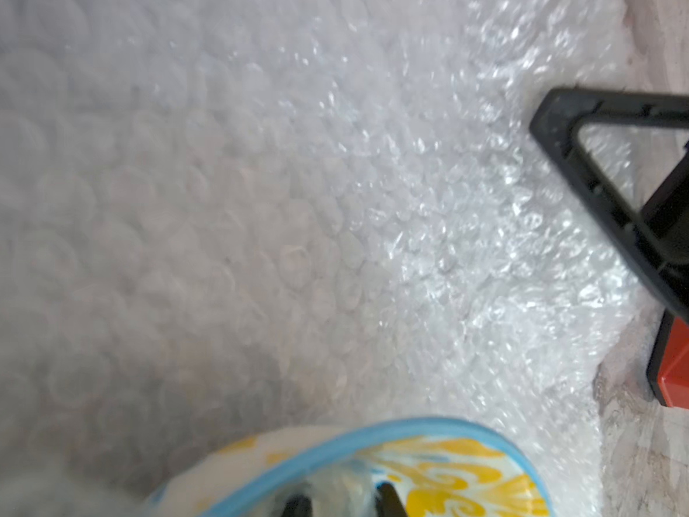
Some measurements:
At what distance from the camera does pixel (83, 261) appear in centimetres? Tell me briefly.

Roughly 7.6 cm from the viewpoint.

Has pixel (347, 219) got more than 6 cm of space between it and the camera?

yes

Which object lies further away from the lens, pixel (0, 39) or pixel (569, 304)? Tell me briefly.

I'd go with pixel (569, 304).

